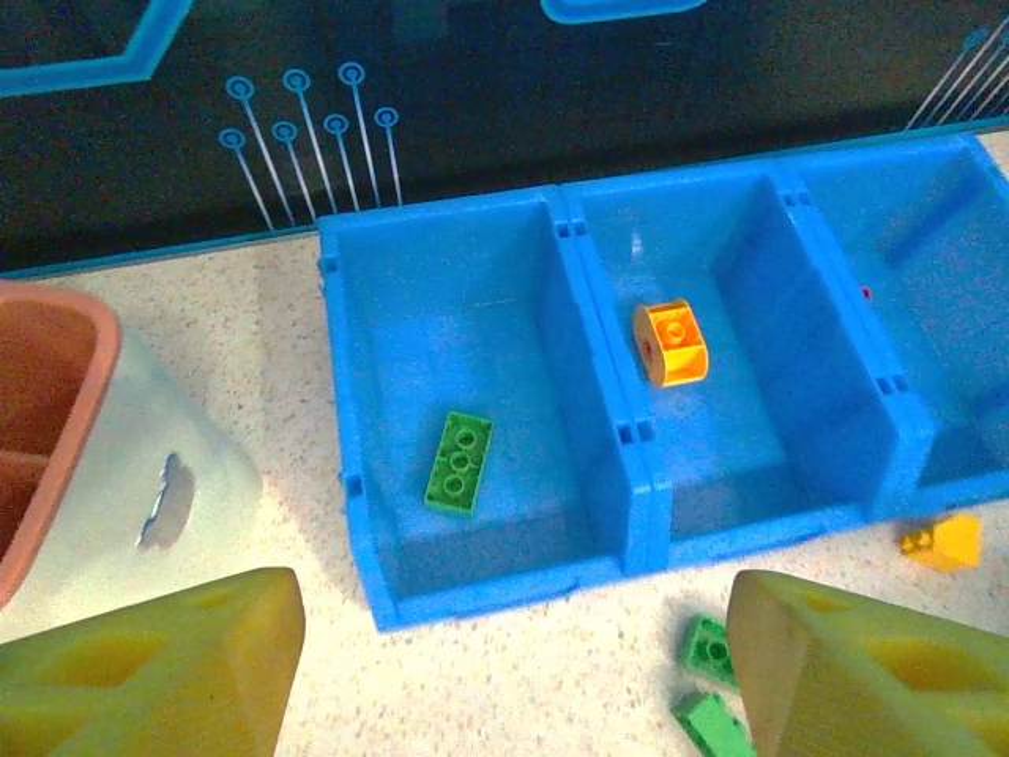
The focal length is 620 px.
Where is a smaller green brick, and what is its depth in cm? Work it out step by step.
Pixel: (453, 484)
Edge pixels: (447, 511), (470, 417)
Size in pixels = sqrt((470 - 447)^2 + (511 - 417)^2) = 97 px
Physical size: about 6.5 cm
Depth = focal length * physical size / size in pixels = 620 * 6.5 / 97 = 41.5 cm
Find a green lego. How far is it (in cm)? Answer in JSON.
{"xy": [710, 724], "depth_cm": 33.7}
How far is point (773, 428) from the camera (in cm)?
44.4
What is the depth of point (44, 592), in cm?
21.3
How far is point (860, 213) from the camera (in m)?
0.469
